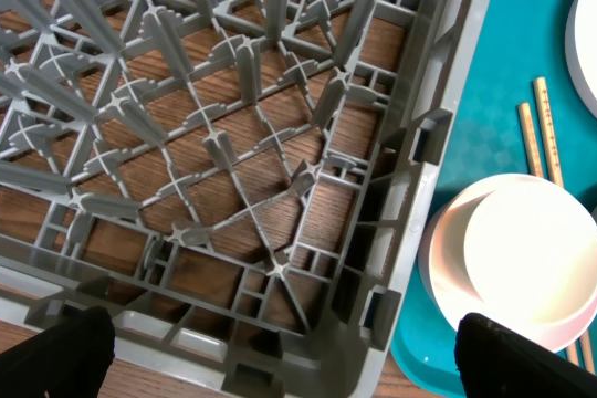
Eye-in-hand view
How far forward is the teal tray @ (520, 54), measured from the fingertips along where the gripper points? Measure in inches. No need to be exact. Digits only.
10
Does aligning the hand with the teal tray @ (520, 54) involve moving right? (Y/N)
Y.
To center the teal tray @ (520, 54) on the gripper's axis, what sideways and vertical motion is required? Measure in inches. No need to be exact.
8 to the right / 2 up
